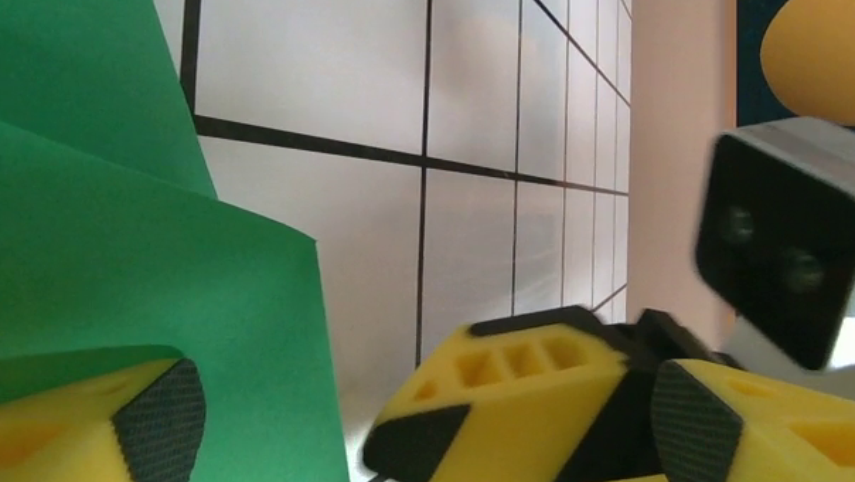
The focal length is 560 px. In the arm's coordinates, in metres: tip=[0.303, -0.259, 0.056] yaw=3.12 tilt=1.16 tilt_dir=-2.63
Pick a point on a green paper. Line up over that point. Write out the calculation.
Green paper: pixel (71, 64)
Where the gripper would land: (304, 363)
Gap right in the image: about -0.031 m
Gap up in the image: about 0.053 m
Image right, in the arm's axes = (cos(yaw), sin(yaw)) = (cos(3.12), sin(3.12)) = (-1.000, 0.022)
Image up, in the arm's axes = (-sin(yaw), cos(yaw)) = (-0.022, -1.000)
Move = gap right * image right + gap up * image up = -0.031 * (-1.000, 0.022) + 0.053 * (-0.022, -1.000) = (0.030, -0.054) m
Target = tip + move = (0.303, -0.259) + (0.030, -0.054) = (0.333, -0.313) m
Distance to move = sqrt(0.030^2 + (-0.054)^2) = 0.062 m
Already lined up (within 0.02 m)? 0.062 >= 0.02, so no
